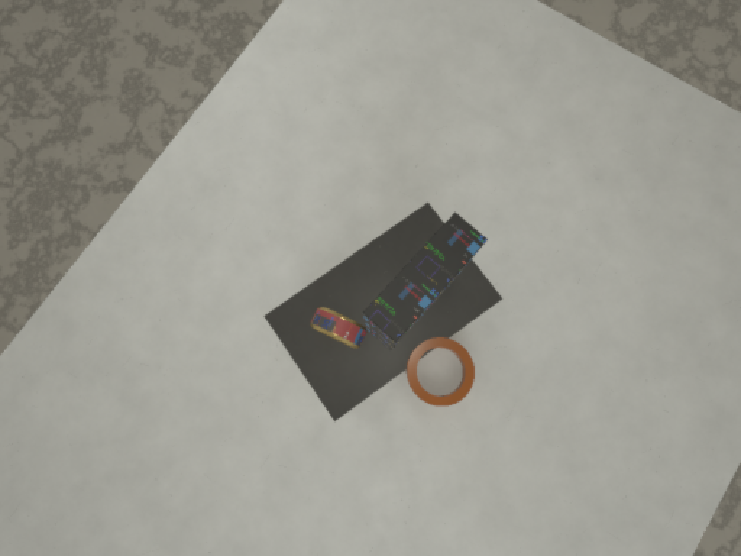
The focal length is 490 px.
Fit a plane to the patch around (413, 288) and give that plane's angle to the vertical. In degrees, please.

90°

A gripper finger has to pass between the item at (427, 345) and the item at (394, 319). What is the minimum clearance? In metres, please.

0.027 m

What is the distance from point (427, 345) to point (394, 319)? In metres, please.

0.232 m

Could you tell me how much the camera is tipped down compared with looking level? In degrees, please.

79°

